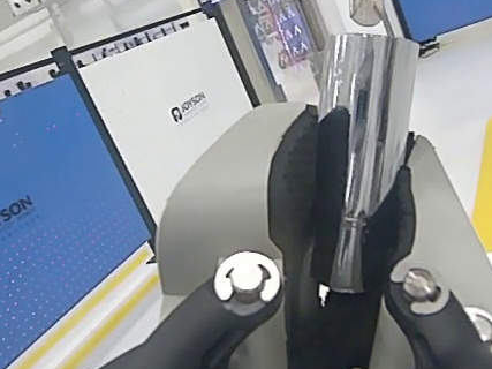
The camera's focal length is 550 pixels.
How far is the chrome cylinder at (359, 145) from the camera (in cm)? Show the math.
Real span ≈ 4.9 cm
Endpoints: (341, 291), (374, 35)
Span in pixels = sqrt((374 - 341)^2 + (291 - 35)^2) = 258 px
Distance = focal length * real span / span in pixels = 550 * 4.9 / 258 = 10.4 cm
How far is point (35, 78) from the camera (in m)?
2.578
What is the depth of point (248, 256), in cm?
8.2
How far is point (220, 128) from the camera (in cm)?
376.6
